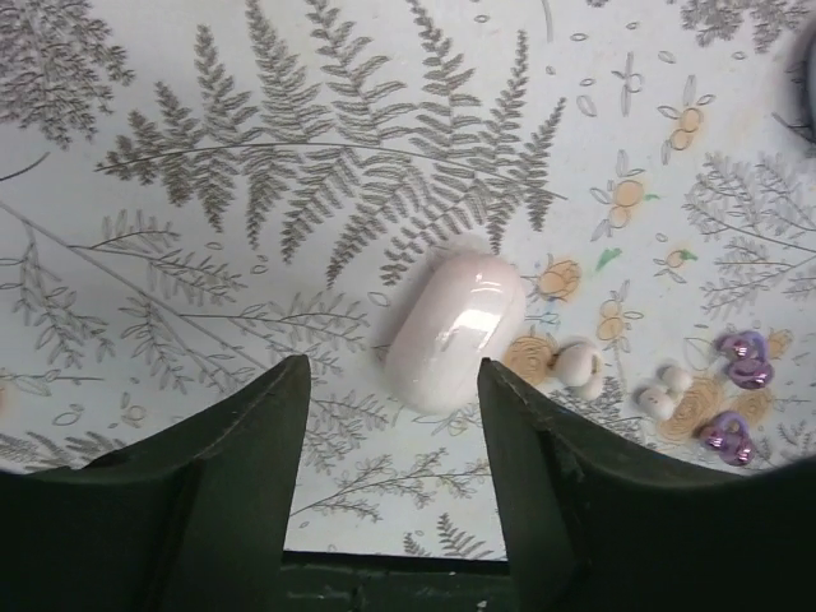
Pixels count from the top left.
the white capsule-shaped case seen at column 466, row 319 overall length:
0.065 metres
